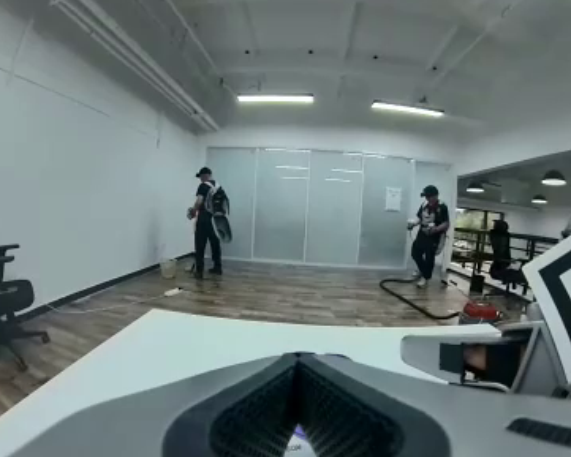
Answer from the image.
[request] Could you estimate how far point (318, 195) is from the camera (metres)? Tell me briefly.
[reply] About 4.57 metres from the camera.
[request] point (233, 32) or point (514, 192) nearer to camera
Tell me briefly.
[reply] Point (233, 32) is the nearer one.
[request] How far is it from point (266, 60) over to point (514, 192) (metres)? Tell me briefly.
[reply] About 6.19 metres, straight-line.
[request] i need the depth for point (336, 83)
Measure in metres. Tell me briefly.
[reply] Maybe 4.01 metres.
[request] Give me the direct distance from point (318, 195) to point (241, 171). Measure in metres. Tell me briefly.
[reply] Roughly 1.59 metres in a straight line.
[request] distance from camera to point (266, 60) (metres)? Tell me briefly.
[reply] Its depth is about 3.49 metres.
[request] What is the depth value of point (489, 146) (metres)? Tell me briefly.
[reply] That's 3.33 metres.
